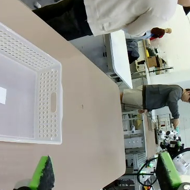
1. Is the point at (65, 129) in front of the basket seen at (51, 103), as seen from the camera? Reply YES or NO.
NO.
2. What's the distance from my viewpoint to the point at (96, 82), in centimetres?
Approx. 89.2 centimetres.
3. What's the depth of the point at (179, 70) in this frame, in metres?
Approx. 4.372 metres.
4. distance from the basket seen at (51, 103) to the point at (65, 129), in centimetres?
Approx. 14.9 centimetres.
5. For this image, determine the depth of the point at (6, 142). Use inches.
Approx. 14.5 inches.
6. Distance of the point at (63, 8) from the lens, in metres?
Approx. 1.141 metres.
